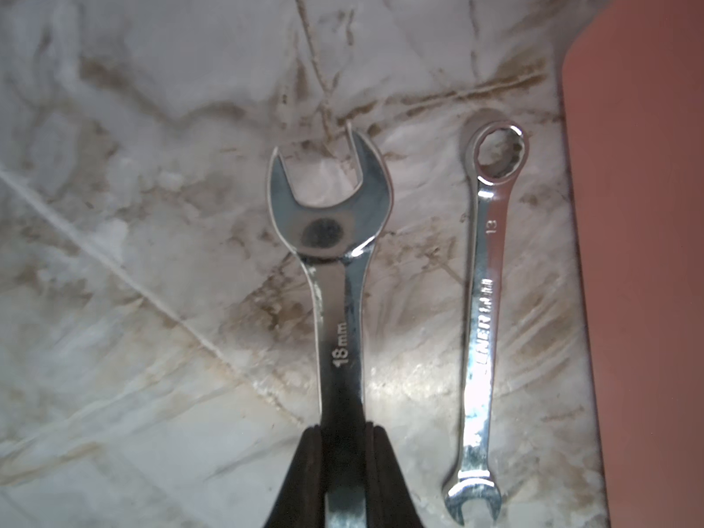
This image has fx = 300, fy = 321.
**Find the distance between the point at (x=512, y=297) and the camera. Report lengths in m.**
I'd say 0.124 m.

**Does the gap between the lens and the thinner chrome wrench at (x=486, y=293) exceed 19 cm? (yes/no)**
no

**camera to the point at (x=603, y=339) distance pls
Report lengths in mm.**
I'd estimate 115 mm.

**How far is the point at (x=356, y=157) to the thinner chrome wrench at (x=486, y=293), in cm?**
Close to 7.4 cm.

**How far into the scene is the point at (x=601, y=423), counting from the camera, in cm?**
Somewhere near 12.8 cm.

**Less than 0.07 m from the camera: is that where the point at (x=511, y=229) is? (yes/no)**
no

